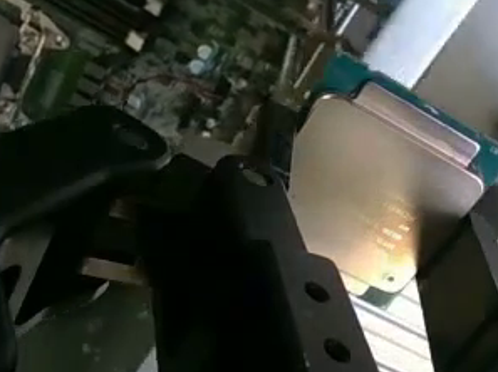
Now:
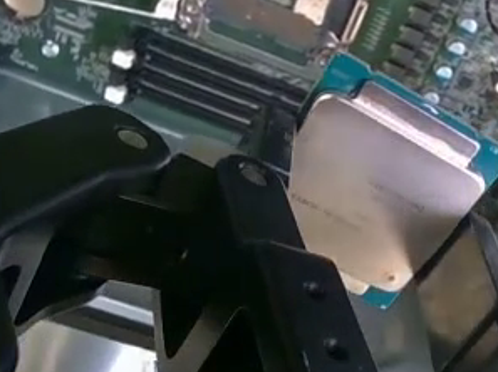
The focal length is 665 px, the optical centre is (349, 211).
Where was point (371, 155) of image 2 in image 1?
moved
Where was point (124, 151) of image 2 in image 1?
on the gripper
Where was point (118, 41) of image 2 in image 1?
out of view
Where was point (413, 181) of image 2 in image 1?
moved
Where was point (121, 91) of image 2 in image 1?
out of view
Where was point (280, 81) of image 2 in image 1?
out of view
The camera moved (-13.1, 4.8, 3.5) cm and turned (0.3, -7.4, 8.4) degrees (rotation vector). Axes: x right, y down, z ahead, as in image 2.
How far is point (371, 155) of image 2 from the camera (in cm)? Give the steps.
Match in image 1: it moved, so can't triangulate
Depth ≈ 13.7 cm
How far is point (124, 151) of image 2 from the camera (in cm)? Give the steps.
Match in image 1: it moves with the camera, so can't triangulate
Depth ≈ 10.0 cm
